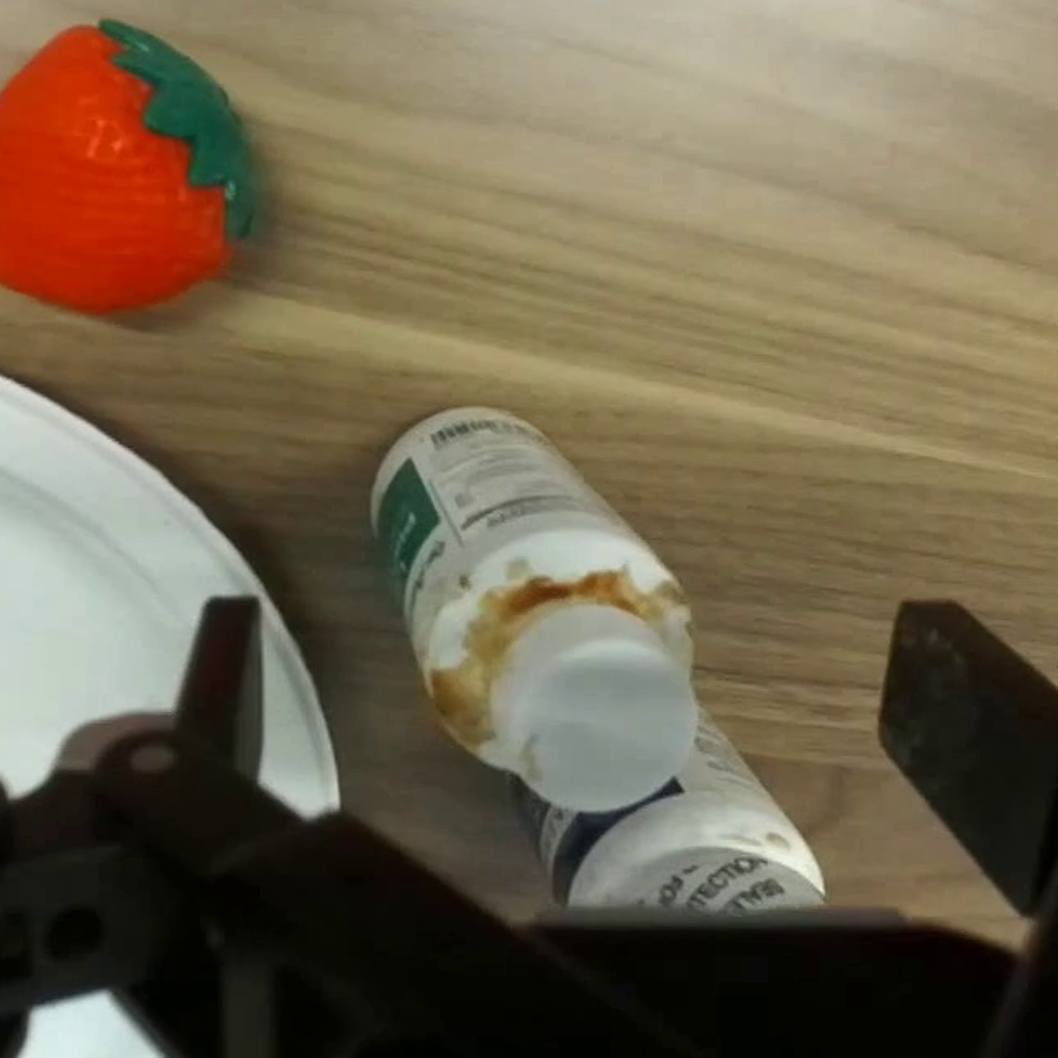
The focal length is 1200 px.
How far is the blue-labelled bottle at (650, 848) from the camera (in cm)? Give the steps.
True size ≈ 4.3 cm
Edge pixels: (553, 886), (774, 802)
Size in pixels = sqrt((774 - 553)^2 + (886 - 802)^2) = 236 px
Depth = focal length * true size / size in pixels = 1200 * 4.3 / 236 = 21.9 cm
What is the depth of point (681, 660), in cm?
17.2
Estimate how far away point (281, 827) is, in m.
0.099
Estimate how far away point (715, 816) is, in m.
0.209
